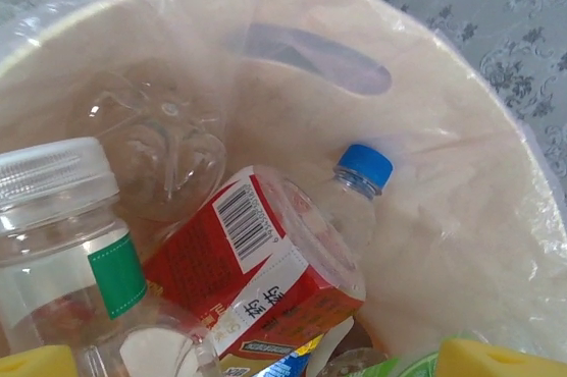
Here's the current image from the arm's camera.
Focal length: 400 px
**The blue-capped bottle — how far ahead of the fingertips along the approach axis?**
About 15.2 cm.

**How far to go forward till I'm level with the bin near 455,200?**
About 13.8 cm.

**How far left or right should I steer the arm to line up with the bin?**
11.6 cm right.

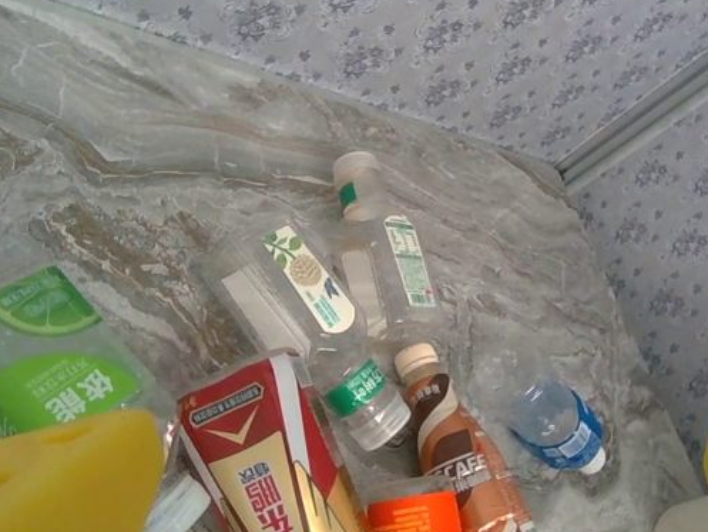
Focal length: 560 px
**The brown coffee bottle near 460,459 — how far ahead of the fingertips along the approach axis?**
About 20.1 cm.

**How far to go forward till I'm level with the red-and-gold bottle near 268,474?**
About 12.3 cm.

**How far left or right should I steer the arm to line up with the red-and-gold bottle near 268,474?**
7.8 cm left.

